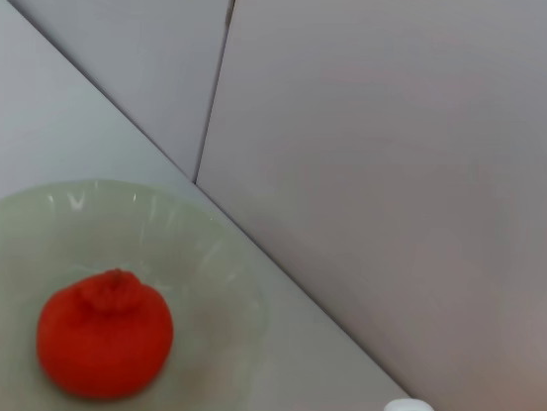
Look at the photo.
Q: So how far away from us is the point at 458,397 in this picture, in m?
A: Roughly 0.423m
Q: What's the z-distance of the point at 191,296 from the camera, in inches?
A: Roughly 17.6in
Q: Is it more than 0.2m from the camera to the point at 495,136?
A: Yes
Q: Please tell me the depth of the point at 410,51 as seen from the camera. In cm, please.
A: Roughly 35.1cm
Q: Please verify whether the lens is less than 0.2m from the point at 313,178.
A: No
